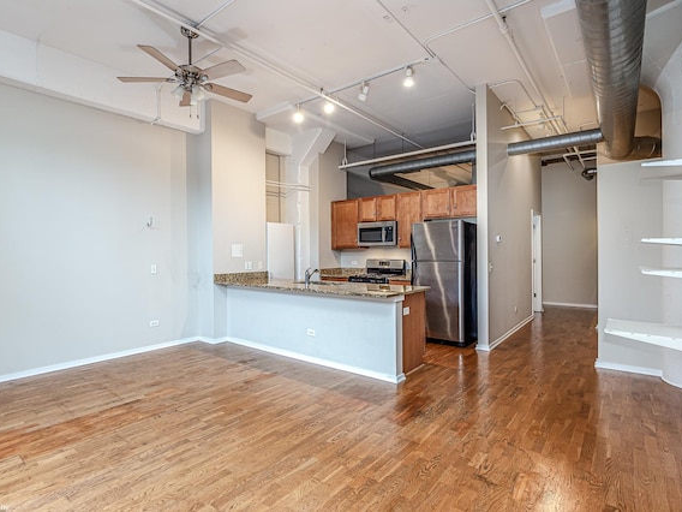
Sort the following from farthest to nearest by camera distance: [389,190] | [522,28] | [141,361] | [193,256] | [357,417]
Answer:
[389,190] > [193,256] > [141,361] > [522,28] > [357,417]

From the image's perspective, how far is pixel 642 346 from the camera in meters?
3.94

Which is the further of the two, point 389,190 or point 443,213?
point 389,190

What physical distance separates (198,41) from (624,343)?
18.0 feet

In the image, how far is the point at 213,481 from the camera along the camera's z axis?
2123mm

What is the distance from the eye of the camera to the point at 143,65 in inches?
166

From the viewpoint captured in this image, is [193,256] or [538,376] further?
[193,256]

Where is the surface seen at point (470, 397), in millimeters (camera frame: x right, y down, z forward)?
(1162, 1272, 3352)

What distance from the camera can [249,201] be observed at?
565 centimetres

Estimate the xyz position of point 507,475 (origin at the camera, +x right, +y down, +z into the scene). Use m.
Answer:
(0.97, 1.28, 2.18)

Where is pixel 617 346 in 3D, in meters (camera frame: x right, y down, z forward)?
(3.03, 0.99, 4.10)

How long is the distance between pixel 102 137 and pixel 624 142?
19.6 feet

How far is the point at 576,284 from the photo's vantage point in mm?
8302

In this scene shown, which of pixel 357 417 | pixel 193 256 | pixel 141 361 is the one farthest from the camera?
pixel 193 256

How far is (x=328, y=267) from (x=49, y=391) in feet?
15.1

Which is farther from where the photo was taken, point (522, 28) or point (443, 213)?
point (443, 213)

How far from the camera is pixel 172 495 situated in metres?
1.99

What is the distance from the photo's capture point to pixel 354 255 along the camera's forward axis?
737cm

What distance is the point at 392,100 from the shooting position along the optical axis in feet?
17.0

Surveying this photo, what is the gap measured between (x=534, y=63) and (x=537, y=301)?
17.6 ft

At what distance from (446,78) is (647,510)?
4.38m

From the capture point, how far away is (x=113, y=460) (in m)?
2.33

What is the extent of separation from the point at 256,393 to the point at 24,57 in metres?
4.07
